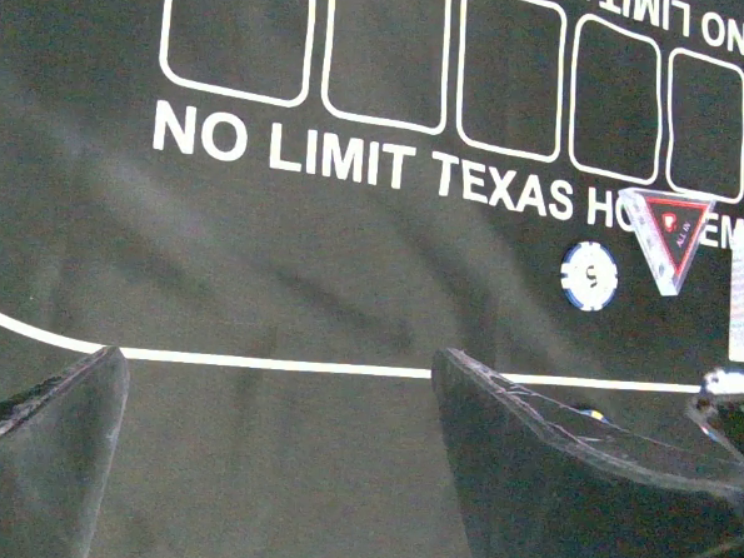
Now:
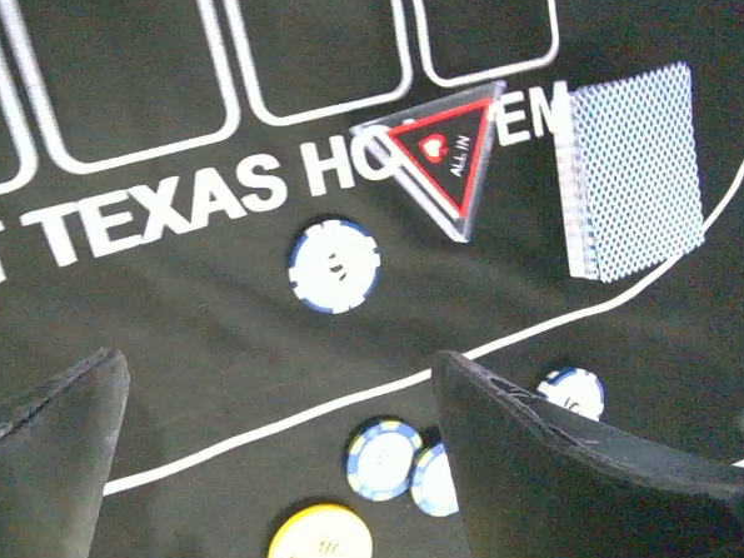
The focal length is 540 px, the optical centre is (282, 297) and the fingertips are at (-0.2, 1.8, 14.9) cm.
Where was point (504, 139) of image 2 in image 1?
[703, 240]
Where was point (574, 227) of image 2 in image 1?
[740, 319]
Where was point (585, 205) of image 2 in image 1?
out of view
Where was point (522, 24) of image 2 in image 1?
[725, 172]
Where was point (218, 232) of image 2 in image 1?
[528, 218]
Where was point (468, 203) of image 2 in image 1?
[682, 268]
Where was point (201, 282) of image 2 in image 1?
[508, 247]
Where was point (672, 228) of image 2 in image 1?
out of view
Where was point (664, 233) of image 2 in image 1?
out of view
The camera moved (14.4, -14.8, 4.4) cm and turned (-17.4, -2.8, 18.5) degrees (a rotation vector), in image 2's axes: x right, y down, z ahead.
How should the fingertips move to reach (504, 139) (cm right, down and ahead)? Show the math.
Match in image 1: (703, 240)
Lens distortion: small
Corrected for the turn = (703, 240) rotated by (17.4, 2.8, -18.5) degrees = (730, -107)
Disparity in y = -107 − 139 = -246 px
Pixels from centre = -107 − 297 = -404 px
Depth = (focal length × move down − pixels from centre × move ahead) / disparity = (540 × (-14.8) − (-404) × 4.4) / (-246) = (-7992 − (-1777.6)) / (-246) = -6214.4 / (-246) = 25.3 cm
Right of the camera = (x − centre x) × depth / focal length = (504 − 282) × 25.3 / 540 = 10.4 cm
Down from the camera = (y − centre y) × depth / focal length = (139 − 297) × 25.3 / 540 = -7.4 cm
From the fingertips = (right, down, depth) − fingertips = (10.4, -7.4, 25.3) − (-0.2, 1.8, 14.9) = (10.6, -9.2, 10.4) cm
Between the fingers? no
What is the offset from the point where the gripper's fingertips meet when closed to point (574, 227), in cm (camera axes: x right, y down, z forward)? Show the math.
Match in image 1: (740, 319)
Lens distortion: small
Corrected for the turn = (740, 319) rotated by (17.4, 2.8, -18.5) degrees = (780, -23)
Disparity in y = -23 − 227 = -250 px
Pixels from centre = -23 − 297 = -320 px
Depth = (focal length × move down − pixels from centre × move ahead) / disparity = (540 × (-14.8) − (-320) × 4.4) / (-250) = (-7992 − (-1408)) / (-250) = -6584 / (-250) = 26.3 cm
Right of the camera ≈ 14.4 cm
Down from the camera ≈ -3.5 cm
From the fingertips = (right, down, depth) − fingertips = (14.4, -3.5, 26.3) − (-0.2, 1.8, 14.9) = (14.6, -5.3, 11.4) cm
Between the fingers? no
